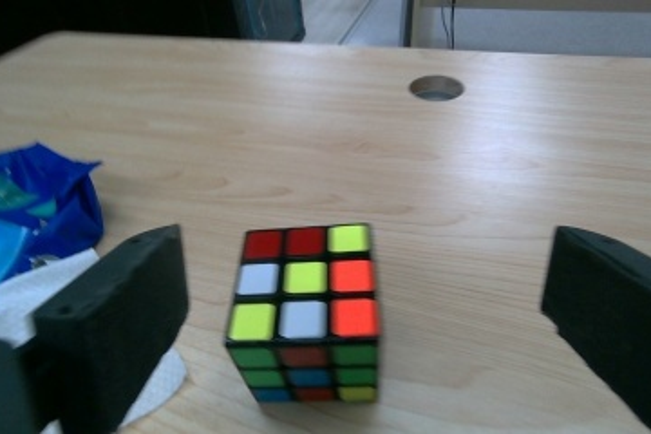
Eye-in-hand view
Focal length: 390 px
Guess how far the cube at (306, 306) is from the lens.
The depth is 14.4 centimetres.
How much is the width of the cube at (306, 306)?
Looks like 5.4 centimetres.
